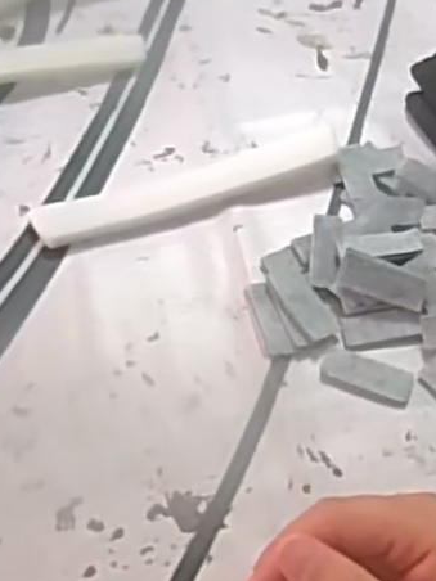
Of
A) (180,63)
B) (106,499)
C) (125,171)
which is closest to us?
(106,499)

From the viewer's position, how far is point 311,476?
0.463 meters

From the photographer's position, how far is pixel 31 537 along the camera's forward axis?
17.78 inches

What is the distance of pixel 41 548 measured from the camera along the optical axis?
0.449m

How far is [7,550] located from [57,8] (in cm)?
40.9

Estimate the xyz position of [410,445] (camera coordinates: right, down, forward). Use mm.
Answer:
(96, 77, 473)

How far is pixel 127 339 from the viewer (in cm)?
51.5

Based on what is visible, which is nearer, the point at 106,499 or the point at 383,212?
the point at 106,499

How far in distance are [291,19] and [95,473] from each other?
37.7 centimetres

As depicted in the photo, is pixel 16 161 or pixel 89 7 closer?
pixel 16 161

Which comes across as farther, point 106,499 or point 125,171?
point 125,171

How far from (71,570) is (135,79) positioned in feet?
1.107

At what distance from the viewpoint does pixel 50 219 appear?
1.858 feet

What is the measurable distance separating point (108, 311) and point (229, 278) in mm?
68

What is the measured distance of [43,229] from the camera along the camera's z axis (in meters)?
0.562

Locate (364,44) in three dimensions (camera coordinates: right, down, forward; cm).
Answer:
(10.6, -17.9, 66.8)

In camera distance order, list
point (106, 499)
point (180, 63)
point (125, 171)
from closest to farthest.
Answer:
point (106, 499)
point (125, 171)
point (180, 63)

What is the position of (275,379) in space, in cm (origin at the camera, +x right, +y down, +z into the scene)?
(3.0, 4.6, 49.5)

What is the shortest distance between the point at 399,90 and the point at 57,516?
36.2cm

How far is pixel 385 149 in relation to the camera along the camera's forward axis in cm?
58.6

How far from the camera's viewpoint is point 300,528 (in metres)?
0.356

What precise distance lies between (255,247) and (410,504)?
0.722ft

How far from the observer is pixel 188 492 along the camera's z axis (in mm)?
462
